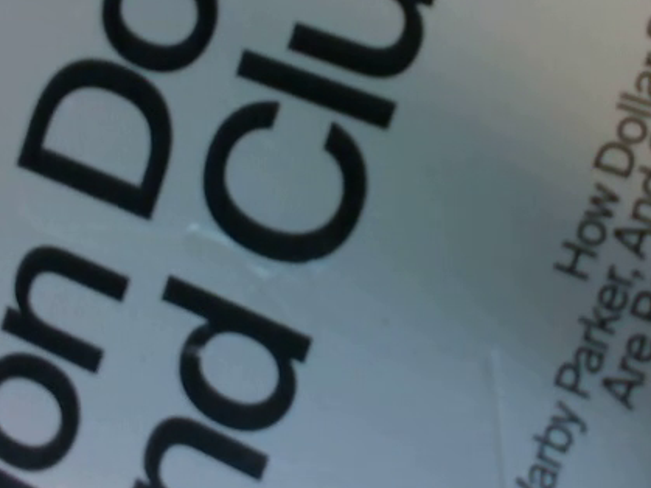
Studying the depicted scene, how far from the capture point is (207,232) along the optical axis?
12.0 cm

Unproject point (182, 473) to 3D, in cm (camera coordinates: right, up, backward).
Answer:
(-1.8, -2.9, -12.4)

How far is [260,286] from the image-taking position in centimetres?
11.8

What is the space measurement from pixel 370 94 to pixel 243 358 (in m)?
0.037

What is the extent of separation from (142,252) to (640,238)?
6.2 cm

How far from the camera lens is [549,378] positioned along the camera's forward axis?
0.107m

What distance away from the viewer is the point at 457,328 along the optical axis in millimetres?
110

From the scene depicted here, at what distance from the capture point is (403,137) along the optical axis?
0.362 feet

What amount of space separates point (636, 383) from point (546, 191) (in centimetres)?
2.4

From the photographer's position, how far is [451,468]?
0.112 meters

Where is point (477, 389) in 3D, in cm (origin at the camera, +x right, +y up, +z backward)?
(1.8, -1.7, -11.0)

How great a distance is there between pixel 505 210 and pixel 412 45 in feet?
0.073

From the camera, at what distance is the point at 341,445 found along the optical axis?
0.116m

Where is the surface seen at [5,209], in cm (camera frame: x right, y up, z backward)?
(-4.4, 0.5, -13.1)

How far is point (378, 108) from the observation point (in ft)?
0.365

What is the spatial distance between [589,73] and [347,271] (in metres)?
0.036

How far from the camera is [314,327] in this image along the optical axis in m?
0.116

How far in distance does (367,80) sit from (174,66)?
2.6 cm
